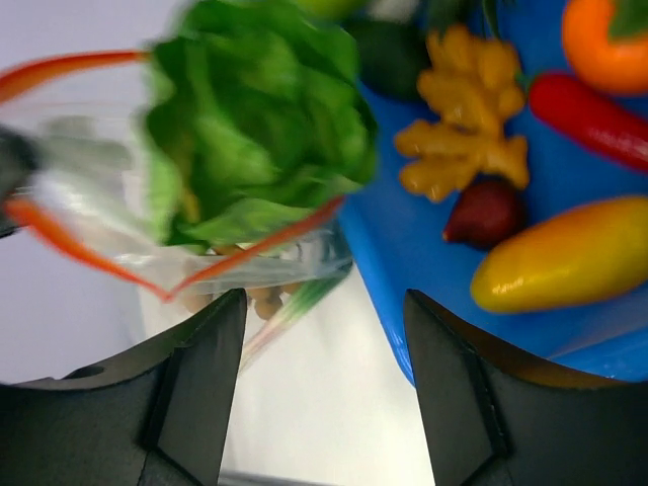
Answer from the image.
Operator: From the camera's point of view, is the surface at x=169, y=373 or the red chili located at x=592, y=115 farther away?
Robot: The red chili located at x=592, y=115.
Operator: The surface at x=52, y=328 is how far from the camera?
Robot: 30.4 inches.
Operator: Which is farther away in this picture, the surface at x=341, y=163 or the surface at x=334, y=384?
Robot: The surface at x=334, y=384.
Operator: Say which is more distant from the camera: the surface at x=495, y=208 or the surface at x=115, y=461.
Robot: The surface at x=495, y=208.
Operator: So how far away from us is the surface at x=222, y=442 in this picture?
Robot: 4.6 inches.
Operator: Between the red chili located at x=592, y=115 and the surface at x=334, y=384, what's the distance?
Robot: 13.8 inches.
